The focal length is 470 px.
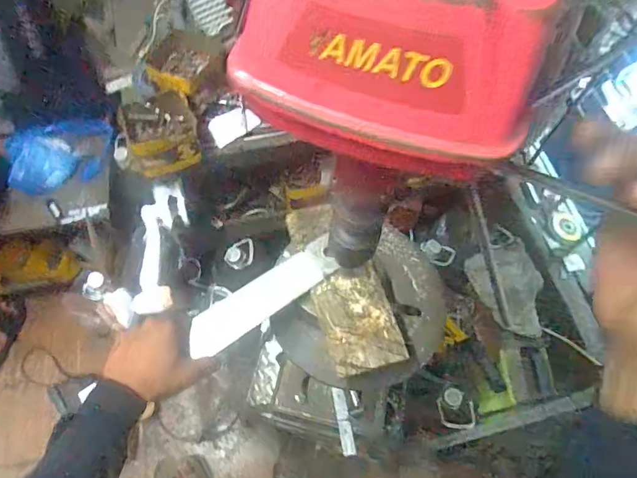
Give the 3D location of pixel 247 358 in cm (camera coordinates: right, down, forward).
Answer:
(-22.1, 37.1, 145.0)

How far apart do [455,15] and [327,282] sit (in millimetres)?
435

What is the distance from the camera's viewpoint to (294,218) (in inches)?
25.70

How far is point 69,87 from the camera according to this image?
1231 mm

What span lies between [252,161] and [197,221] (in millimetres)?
204

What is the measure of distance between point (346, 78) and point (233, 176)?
0.952m

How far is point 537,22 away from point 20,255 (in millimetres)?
1483

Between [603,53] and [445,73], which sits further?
[603,53]

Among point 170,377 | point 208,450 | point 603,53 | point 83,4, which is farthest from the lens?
point 208,450

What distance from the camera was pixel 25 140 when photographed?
3.887 feet

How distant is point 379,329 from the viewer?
1.935 feet

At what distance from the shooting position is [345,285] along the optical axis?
0.609 metres

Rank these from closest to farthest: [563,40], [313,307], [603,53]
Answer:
1. [313,307]
2. [563,40]
3. [603,53]

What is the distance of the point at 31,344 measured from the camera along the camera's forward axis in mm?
1474

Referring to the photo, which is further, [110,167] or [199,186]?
[110,167]

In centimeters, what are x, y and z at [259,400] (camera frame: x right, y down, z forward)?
(-15.6, 42.6, 122.9)

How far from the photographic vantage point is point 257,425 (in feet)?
4.673

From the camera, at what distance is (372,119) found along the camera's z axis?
23.9 centimetres

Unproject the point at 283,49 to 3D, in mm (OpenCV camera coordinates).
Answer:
(-18, -96, 238)

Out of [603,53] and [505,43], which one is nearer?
[505,43]

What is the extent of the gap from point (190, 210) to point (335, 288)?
2.079 feet

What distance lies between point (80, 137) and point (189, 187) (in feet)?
1.425

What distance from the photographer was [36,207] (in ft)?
4.159
